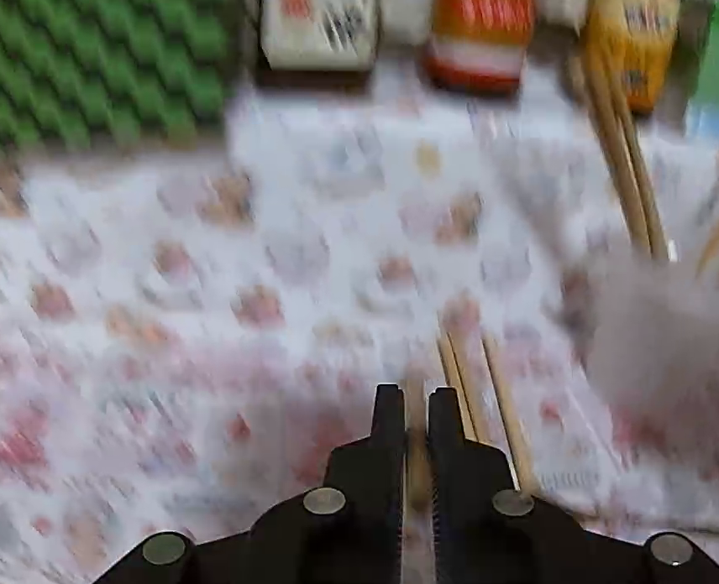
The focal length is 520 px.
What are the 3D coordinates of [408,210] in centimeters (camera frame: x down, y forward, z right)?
(-4.6, 28.8, 2.8)

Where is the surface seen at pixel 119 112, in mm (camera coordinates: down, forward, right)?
(-80, 208, -111)

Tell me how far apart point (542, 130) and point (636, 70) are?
0.273 ft

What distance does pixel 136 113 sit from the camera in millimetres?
210

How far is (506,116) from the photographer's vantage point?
0.913 ft

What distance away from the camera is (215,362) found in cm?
30.8

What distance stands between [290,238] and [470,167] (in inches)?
4.29

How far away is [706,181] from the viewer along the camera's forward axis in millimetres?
305

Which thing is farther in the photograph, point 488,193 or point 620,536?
point 488,193

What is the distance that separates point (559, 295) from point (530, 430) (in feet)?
0.38

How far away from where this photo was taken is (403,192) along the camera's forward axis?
28.1cm

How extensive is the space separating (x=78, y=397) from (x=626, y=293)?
320mm

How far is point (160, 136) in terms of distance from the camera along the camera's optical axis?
0.22 m

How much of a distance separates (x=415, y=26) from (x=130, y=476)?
0.30m

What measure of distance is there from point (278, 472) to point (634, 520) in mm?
183

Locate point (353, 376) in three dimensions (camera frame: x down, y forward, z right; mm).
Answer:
(50, 306, -4)

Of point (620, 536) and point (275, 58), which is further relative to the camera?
point (275, 58)

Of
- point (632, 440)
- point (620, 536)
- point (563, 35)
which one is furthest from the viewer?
point (563, 35)

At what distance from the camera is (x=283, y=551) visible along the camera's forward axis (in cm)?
6.4

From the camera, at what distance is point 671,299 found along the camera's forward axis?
229 mm

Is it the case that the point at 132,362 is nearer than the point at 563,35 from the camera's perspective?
Yes

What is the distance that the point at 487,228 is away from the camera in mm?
304

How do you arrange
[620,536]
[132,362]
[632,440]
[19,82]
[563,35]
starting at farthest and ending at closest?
[563,35]
[132,362]
[632,440]
[620,536]
[19,82]
